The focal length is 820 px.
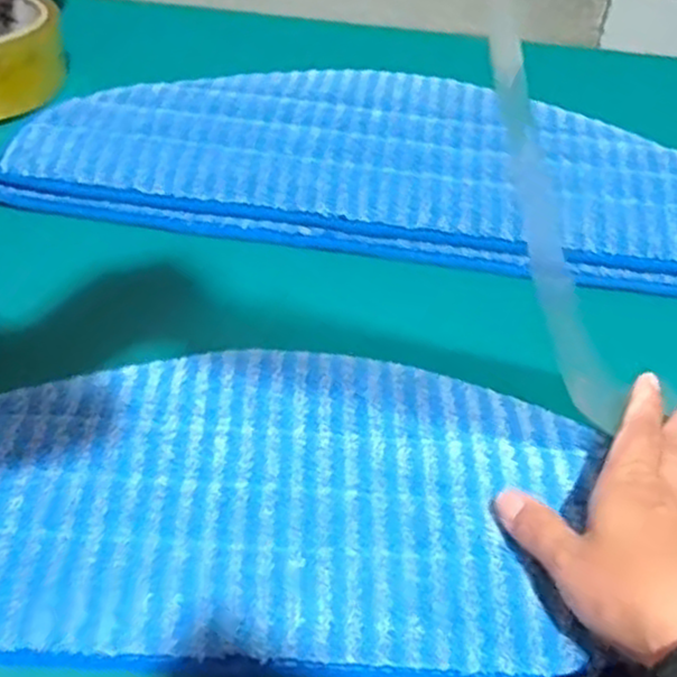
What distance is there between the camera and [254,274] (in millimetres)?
512

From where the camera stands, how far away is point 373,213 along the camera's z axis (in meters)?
0.513

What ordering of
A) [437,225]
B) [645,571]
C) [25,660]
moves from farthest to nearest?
[437,225] > [25,660] > [645,571]

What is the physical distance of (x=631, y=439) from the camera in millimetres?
373

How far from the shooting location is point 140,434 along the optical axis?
419mm

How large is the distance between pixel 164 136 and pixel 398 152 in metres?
0.156

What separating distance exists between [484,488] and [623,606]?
4.09 inches

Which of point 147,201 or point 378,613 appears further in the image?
point 147,201

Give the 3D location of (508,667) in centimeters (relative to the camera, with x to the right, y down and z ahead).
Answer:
(7.3, 14.1, 35.6)

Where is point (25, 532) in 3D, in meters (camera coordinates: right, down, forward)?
(-0.143, 0.088, 0.385)

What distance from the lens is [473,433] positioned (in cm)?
42.4

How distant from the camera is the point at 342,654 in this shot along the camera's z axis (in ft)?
1.179

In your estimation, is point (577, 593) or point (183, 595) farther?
point (183, 595)

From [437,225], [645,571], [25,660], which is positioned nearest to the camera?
[645,571]

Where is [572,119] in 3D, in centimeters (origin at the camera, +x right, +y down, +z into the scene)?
(16.7, -15.7, 57.3)

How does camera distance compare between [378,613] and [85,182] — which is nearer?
[378,613]

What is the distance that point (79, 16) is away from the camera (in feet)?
2.328

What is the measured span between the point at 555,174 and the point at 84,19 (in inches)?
17.33

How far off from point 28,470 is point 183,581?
97mm

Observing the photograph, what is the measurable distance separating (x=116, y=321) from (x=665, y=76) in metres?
0.491

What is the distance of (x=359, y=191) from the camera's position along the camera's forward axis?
0.519m

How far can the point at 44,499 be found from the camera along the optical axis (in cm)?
39.6

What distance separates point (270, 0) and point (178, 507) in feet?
1.565
